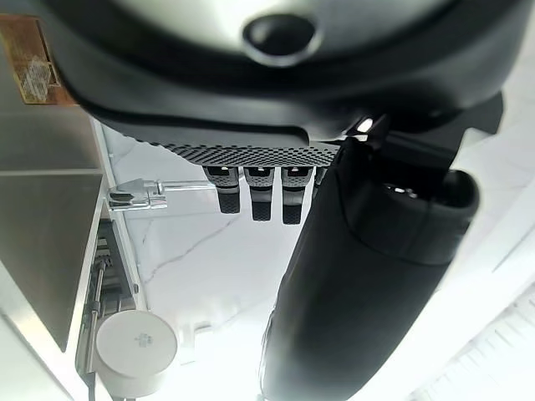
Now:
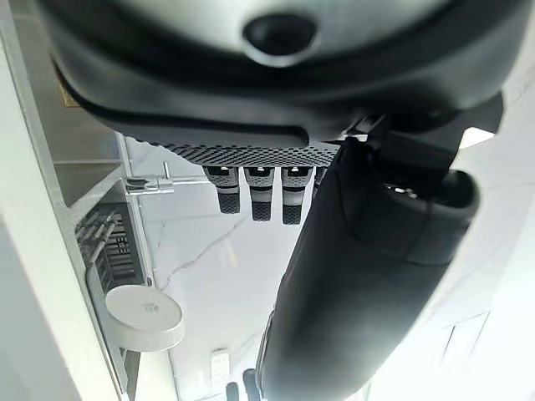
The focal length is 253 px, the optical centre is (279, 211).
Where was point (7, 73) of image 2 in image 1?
out of view
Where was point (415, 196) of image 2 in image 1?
on the gripper
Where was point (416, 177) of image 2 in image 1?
on the gripper
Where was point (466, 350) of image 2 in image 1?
hidden
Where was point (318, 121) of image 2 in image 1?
on the gripper
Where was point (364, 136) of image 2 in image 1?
on the gripper
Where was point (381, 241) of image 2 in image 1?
on the gripper
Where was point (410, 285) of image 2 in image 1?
on the gripper
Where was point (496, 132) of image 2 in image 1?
on the gripper
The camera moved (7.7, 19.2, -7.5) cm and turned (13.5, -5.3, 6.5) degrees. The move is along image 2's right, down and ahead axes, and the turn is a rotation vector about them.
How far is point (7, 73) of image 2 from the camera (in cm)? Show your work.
Same point in image 1: out of view, so can't triangulate
Estimated depth ~ 17.3 cm
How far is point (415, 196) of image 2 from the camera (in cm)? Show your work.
Same point in image 1: it moves with the camera, so can't triangulate
Estimated depth ~ 5.8 cm
